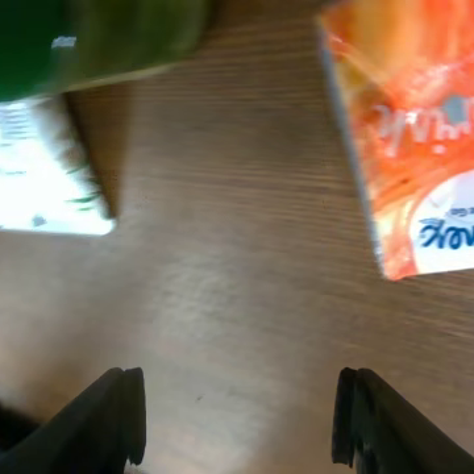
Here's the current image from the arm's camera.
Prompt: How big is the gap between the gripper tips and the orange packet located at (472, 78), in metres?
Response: 0.086 m

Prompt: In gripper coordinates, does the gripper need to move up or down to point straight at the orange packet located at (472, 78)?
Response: up

